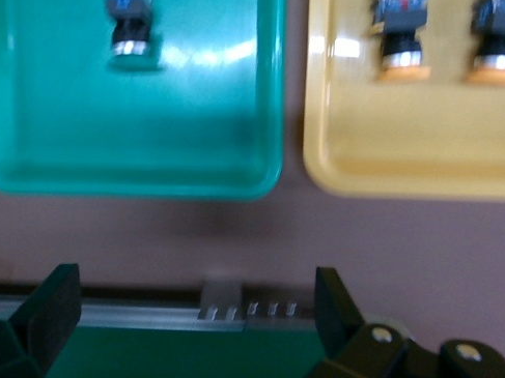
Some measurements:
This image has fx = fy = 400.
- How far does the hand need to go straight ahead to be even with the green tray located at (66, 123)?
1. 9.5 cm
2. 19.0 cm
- 2. 19.0 cm
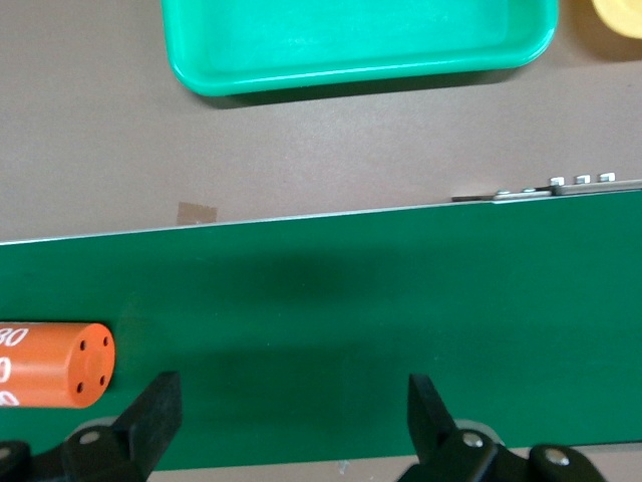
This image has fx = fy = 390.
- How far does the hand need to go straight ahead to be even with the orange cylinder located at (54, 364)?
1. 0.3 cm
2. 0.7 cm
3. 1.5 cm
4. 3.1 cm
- 4. 3.1 cm
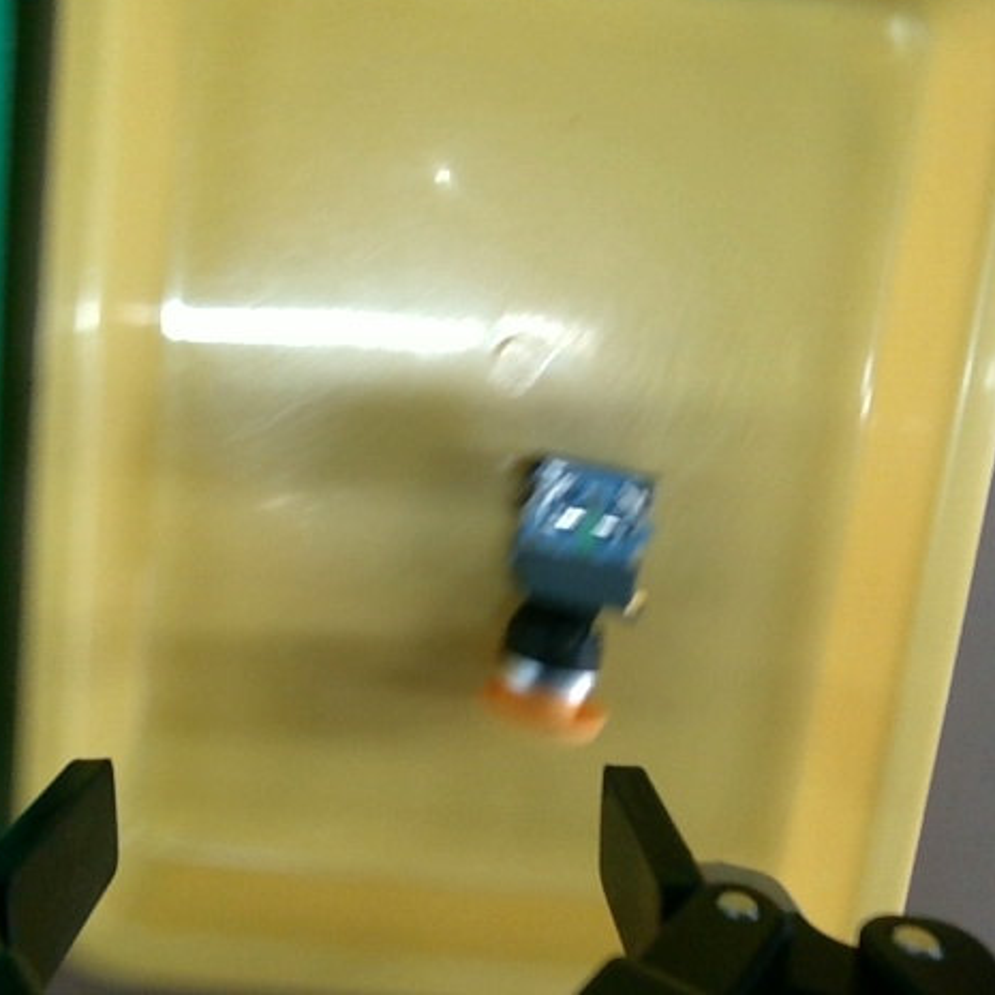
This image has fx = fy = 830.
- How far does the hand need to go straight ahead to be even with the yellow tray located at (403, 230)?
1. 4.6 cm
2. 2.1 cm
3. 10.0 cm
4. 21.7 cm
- 3. 10.0 cm
